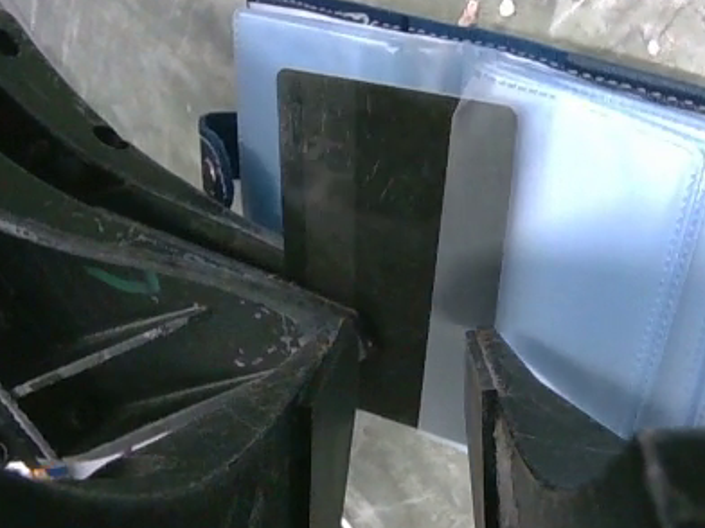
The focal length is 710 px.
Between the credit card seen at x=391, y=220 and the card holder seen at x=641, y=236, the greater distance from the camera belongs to the credit card.
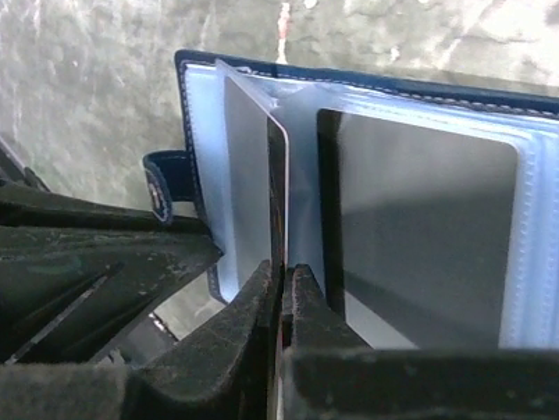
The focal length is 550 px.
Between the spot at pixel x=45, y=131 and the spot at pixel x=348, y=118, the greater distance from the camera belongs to the spot at pixel x=45, y=131.
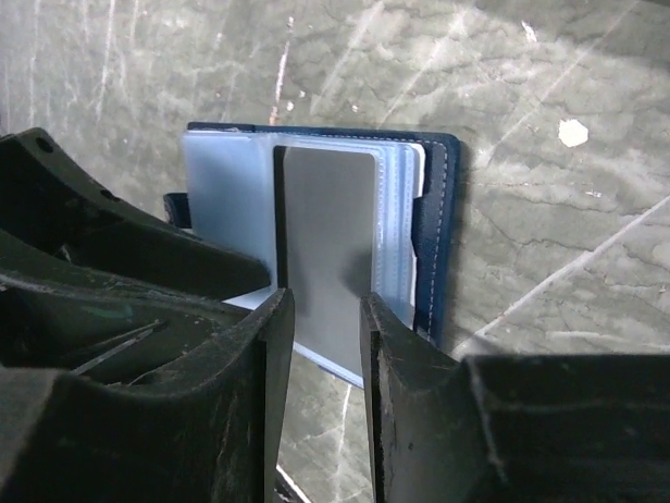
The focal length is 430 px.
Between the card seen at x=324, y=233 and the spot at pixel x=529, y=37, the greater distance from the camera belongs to the card seen at x=324, y=233.
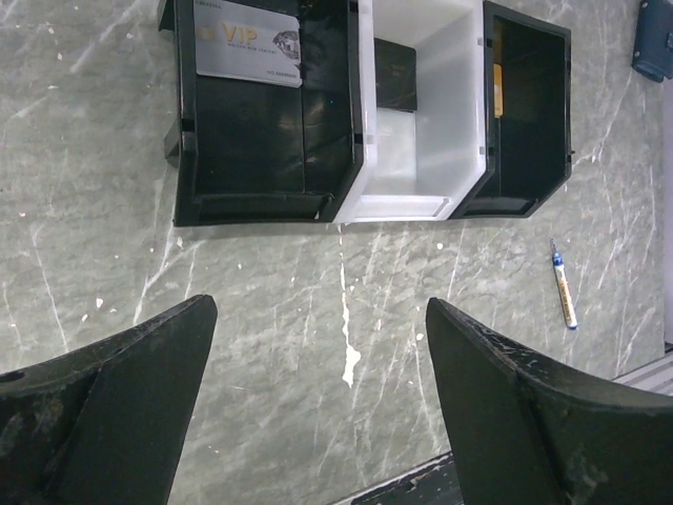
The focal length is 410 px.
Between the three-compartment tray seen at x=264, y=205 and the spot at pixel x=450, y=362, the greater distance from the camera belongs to the three-compartment tray seen at x=264, y=205.
